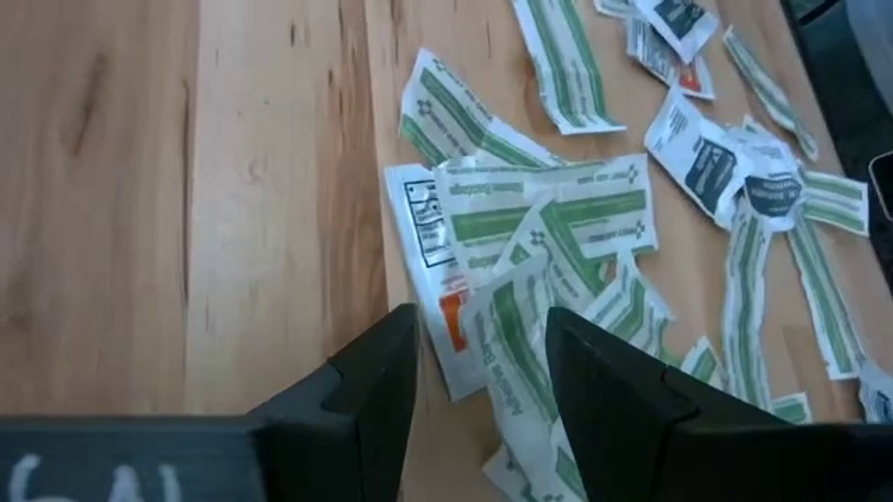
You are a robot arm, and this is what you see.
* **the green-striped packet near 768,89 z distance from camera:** 25.8 centimetres
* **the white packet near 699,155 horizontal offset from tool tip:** right 10.0 centimetres
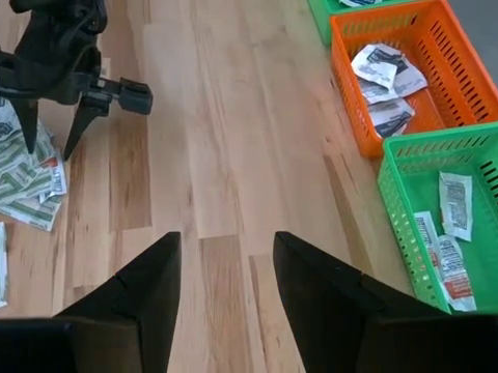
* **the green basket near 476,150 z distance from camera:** 29.3 centimetres
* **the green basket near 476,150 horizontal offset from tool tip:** right 23.2 centimetres
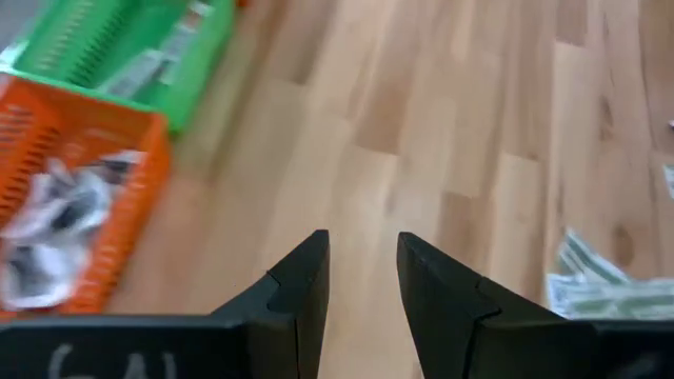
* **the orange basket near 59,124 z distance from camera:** 25.7 centimetres
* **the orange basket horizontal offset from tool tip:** left 22.4 centimetres
